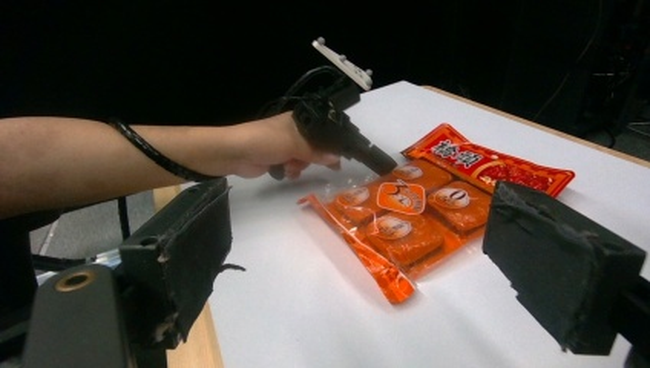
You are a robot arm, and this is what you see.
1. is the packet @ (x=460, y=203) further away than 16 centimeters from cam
Yes
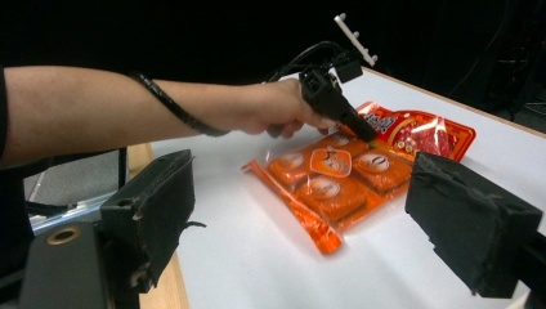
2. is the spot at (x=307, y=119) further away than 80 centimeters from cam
No
